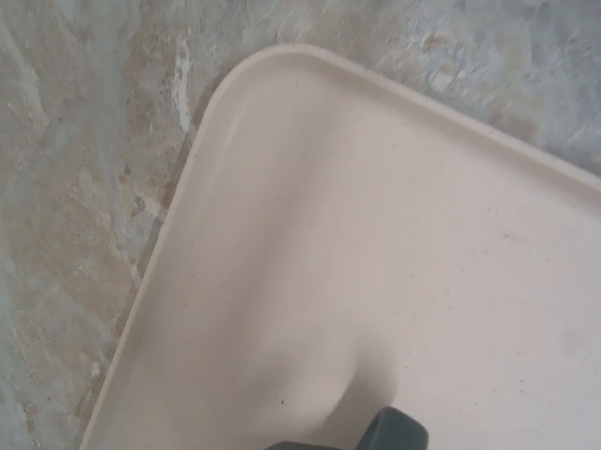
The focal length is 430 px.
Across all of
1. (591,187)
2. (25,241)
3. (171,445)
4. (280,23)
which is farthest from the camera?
(25,241)

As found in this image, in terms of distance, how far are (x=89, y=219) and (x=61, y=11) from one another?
0.284 feet

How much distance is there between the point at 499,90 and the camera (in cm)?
14.3

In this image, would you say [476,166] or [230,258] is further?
[230,258]

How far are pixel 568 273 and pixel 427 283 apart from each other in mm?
41

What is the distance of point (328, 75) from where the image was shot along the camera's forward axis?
15.7 centimetres

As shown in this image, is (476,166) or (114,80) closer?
(476,166)

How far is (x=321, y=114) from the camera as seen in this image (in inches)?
6.24

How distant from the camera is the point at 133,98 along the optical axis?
0.608ft

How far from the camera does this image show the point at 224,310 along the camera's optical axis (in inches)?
6.78

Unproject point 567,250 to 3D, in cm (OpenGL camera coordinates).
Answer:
(8.1, -0.8, -13.7)

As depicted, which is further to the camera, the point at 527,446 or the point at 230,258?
the point at 230,258

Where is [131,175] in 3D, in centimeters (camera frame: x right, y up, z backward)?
(-7.5, 1.9, -18.7)

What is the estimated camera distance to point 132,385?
188mm

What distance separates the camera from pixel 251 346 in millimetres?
169

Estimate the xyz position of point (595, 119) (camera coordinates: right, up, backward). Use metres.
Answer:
(0.085, 0.028, -0.136)

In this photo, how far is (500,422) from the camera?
0.14 metres

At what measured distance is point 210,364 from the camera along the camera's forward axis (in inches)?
6.90

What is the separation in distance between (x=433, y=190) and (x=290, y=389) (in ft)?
0.29

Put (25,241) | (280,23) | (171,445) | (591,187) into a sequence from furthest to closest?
(25,241) > (171,445) > (280,23) > (591,187)

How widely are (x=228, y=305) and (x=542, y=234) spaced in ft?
0.37

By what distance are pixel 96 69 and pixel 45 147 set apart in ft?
0.15

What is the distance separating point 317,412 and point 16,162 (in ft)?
0.60
